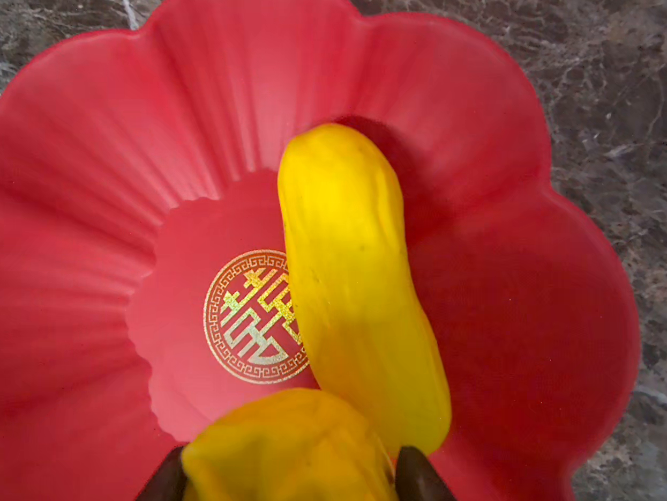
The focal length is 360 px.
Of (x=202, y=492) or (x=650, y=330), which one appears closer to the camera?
(x=202, y=492)

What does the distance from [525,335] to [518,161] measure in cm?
6.0

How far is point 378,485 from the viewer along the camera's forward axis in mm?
81

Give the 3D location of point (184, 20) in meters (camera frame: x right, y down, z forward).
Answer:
(-0.061, -0.087, 0.141)

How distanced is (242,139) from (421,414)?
133 millimetres

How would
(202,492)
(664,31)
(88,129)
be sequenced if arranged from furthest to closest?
(664,31), (88,129), (202,492)

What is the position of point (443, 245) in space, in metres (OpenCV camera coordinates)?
(0.046, -0.002, 0.164)

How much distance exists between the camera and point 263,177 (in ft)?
0.583

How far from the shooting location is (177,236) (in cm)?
17.3

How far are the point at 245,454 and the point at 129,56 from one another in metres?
0.145

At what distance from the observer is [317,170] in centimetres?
13.1

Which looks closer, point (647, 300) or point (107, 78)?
point (107, 78)

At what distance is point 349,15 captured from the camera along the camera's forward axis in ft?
0.462

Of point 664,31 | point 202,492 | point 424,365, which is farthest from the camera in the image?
point 664,31

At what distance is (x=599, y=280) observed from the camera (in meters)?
0.134

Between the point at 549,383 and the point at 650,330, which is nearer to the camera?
the point at 549,383

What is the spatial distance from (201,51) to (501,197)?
0.437ft

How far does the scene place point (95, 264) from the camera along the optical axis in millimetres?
158

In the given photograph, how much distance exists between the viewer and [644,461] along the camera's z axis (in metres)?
0.175

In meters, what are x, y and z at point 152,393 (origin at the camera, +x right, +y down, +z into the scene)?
(-0.087, 0.064, 0.163)

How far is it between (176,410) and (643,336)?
21.9 cm

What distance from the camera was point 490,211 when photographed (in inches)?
5.89

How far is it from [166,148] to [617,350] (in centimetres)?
18.9
